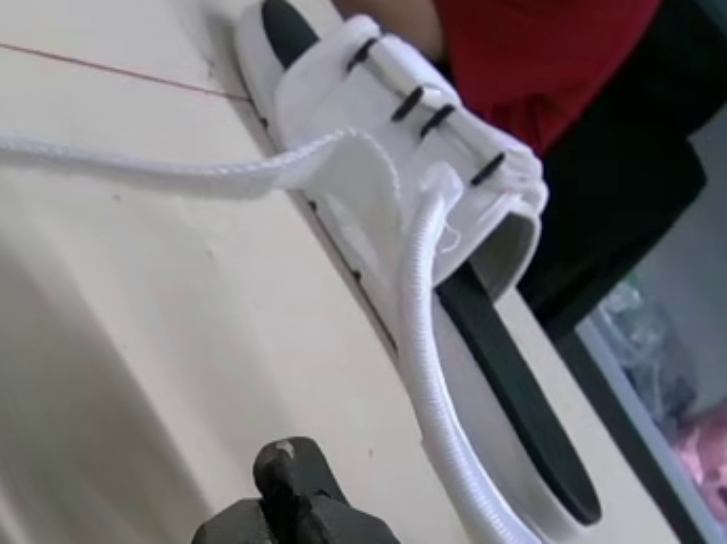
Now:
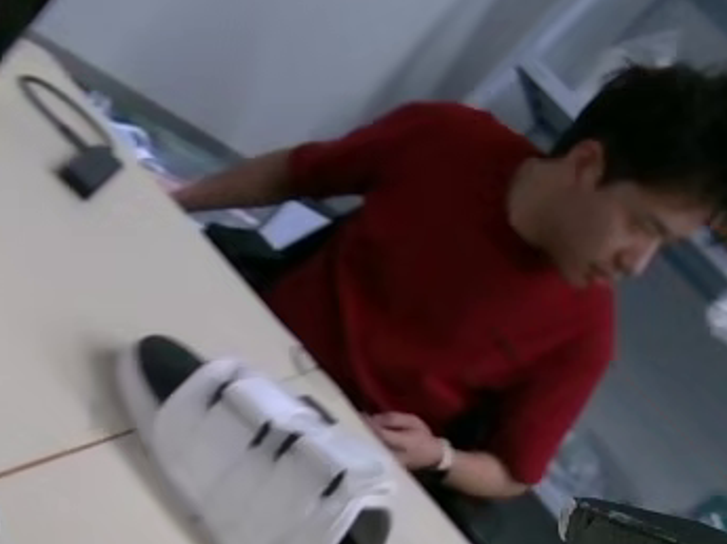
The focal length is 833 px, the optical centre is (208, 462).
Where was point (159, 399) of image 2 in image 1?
[283, 64]
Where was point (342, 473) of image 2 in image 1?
[500, 157]
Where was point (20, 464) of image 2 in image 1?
[135, 68]
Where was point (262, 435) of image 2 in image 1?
[409, 106]
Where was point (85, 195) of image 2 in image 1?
out of view
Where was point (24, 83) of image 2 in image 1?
out of view
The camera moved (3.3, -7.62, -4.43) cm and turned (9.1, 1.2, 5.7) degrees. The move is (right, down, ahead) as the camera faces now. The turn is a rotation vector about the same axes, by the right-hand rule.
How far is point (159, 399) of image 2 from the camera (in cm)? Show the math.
Same point in image 1: (283, 64)
Lens distortion: small
With the camera's turn undone = (283, 64) rotated by (-9.1, -1.2, -5.7) degrees = (230, 212)
Disparity in y = 212 - 399 = -187 px
Pixels from centre = 212 - 462 = -250 px
Depth = (focal length * move down - pixels from centre * move ahead) / disparity = (833 * (-7.62) - (-250) * (-4.43)) / (-187) = (-6347.46 - 1107.5) / (-187) = -7454.96 / (-187) = 39.9 cm
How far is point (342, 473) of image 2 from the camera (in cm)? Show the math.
Same point in image 1: (500, 157)
Lens distortion: small
With the camera's turn undone = (500, 157) rotated by (-9.1, -1.2, -5.7) degrees = (444, 276)
Disparity in y = 276 - 473 = -197 px
Pixels from centre = 276 - 462 = -186 px
Depth = (focal length * move down - pixels from centre * move ahead) / disparity = (833 * (-7.62) - (-186) * (-4.43)) / (-197) = (-6347.46 - 823.98) / (-197) = -7171.44 / (-197) = 36.4 cm
